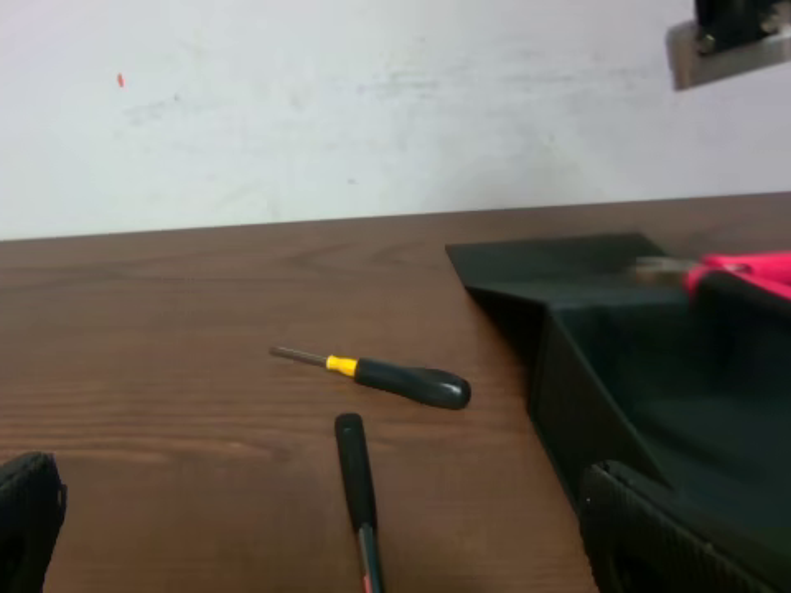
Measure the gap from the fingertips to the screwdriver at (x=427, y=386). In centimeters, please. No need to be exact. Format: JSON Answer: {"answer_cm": 26}
